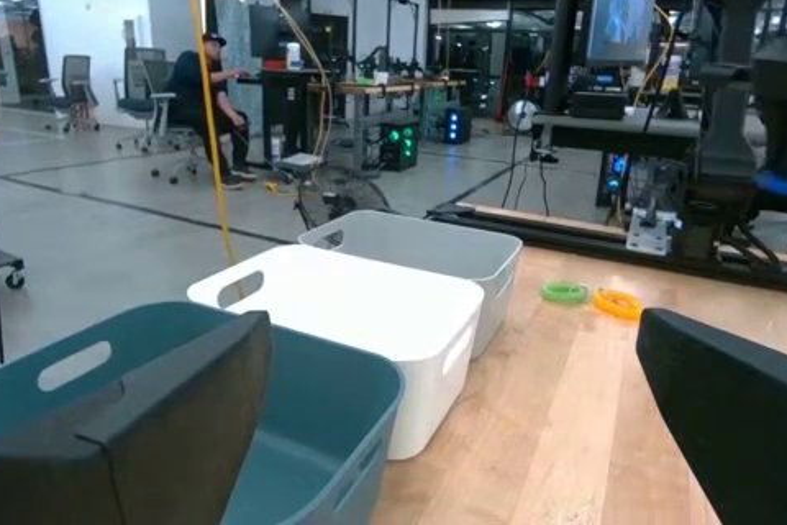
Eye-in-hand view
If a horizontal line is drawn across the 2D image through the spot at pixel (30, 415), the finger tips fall above it.
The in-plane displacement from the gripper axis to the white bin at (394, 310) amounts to 1.7 centimeters to the left and 15.9 centimeters down.
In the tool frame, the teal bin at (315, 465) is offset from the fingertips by 6.4 centimeters to the left, 19.1 centimeters down and 16.4 centimeters forward.
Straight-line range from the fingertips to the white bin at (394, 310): 34.6 centimeters.
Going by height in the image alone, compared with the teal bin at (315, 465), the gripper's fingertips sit higher.
